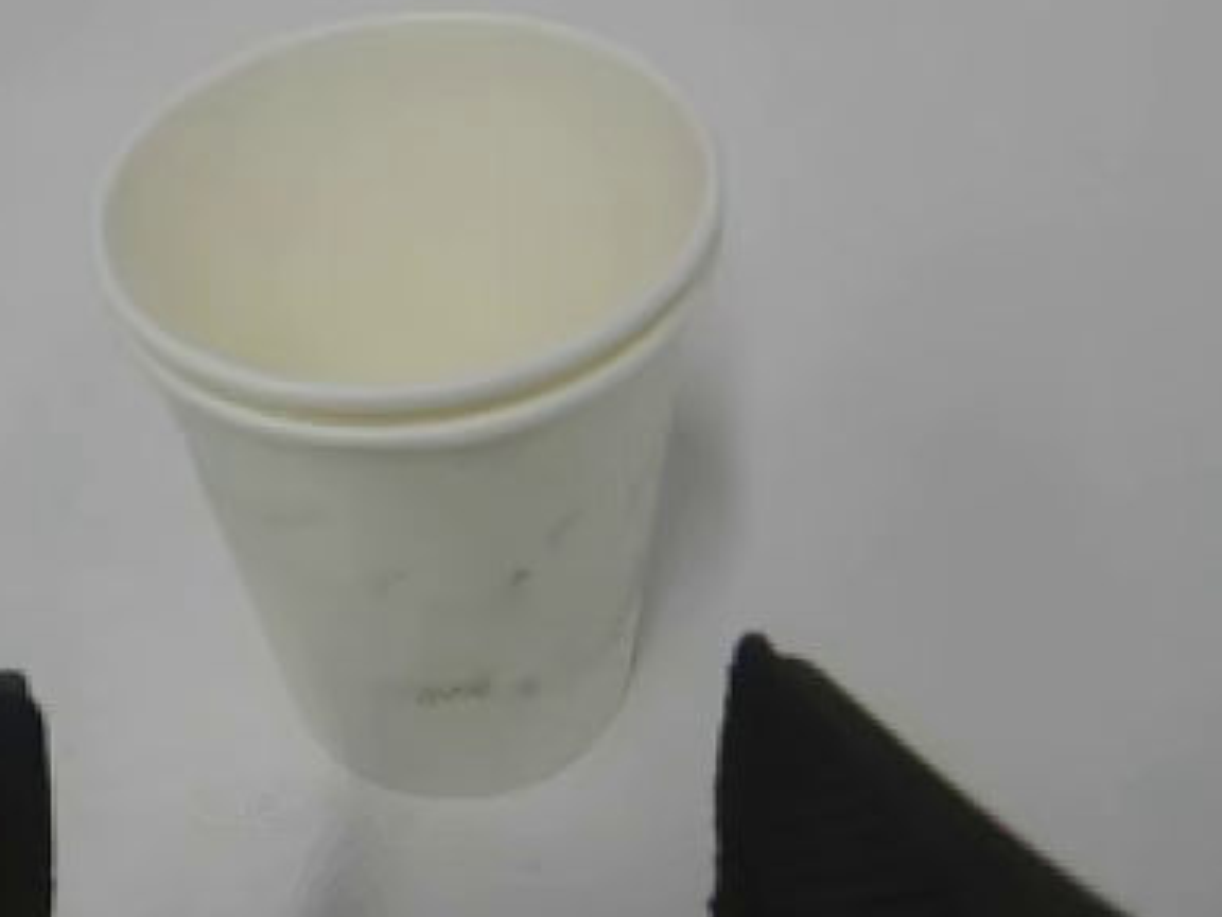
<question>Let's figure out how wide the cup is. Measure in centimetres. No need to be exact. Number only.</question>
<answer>6</answer>
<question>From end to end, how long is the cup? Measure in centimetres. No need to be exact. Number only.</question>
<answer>10</answer>
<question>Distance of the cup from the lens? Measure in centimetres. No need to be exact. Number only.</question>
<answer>22</answer>
